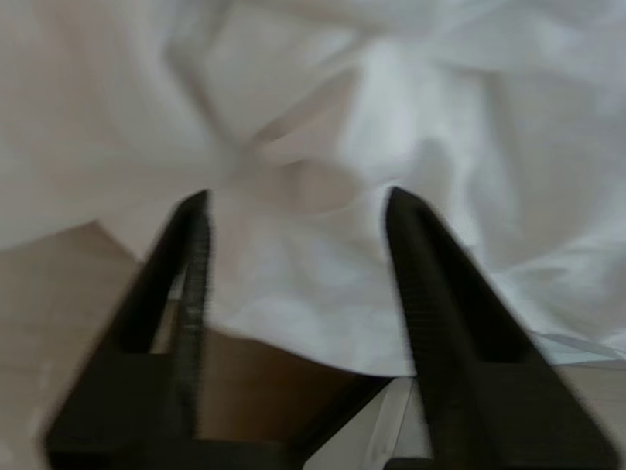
> Report the point-to-point distance between pixel (x=344, y=466) and pixel (x=22, y=255). Report lengths in centimetres. Number only.
51
> Camera-to-pixel (x=25, y=442) range (centimetres)? Number only.
63
> does the camera sit more than 80 centimeters from pixel (x=330, y=346)
Yes or no?
No
> is the camera less than 100 centimeters away from pixel (x=22, y=255)
Yes or no?
Yes
> How far into the scene is pixel (x=344, y=466), counting from the camera (centimetres)? Number only.
60
> Find the distance between pixel (x=330, y=346) and pixel (x=25, y=442). Report lengths in centimetres. Number only.
46
